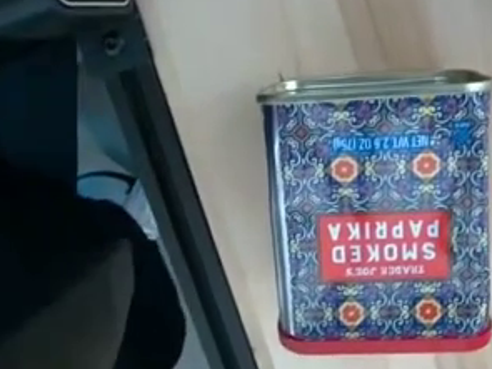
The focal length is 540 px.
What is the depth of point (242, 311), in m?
0.22
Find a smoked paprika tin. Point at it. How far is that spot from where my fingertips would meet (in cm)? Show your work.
Where the fingertips would meet: at (339, 267), depth ~ 10.9 cm
Smoked paprika tin: at (382, 212), depth ~ 15.3 cm
Forward = object depth - fingertip depth = 15.3 - 10.9 = 4.4 cm
Right of the fingertips ~ 1.6 cm
Down from the fingertips ~ -0.8 cm
Straight-line distance = sqrt(forward**2 + right**2 + down**2) = sqrt(4.4**2 + 1.6**2 + (-0.8)**2) = 4.7 cm
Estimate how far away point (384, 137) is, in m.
0.15
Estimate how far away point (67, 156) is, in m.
0.21
